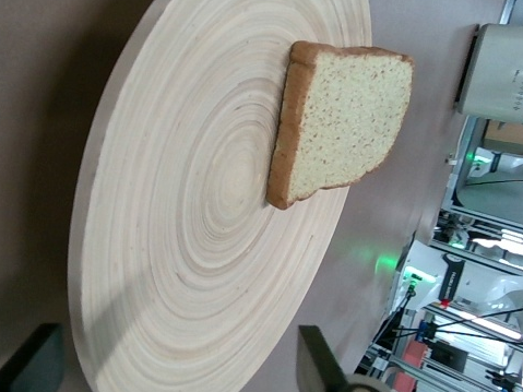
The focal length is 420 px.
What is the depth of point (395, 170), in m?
0.749
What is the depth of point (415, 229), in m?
1.225
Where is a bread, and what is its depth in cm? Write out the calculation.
Location: (341, 122)
Edges: (329, 188), (355, 47)
Apparent size = sqrt((355 - 329)^2 + (188 - 47)^2) = 143 px
Real size ≈ 10.6 cm
Depth = focal length * real size / apparent size = 420 * 10.6 / 143 = 31.1 cm
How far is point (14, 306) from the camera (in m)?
0.168
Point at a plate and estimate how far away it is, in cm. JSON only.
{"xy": [182, 237], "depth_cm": 23.5}
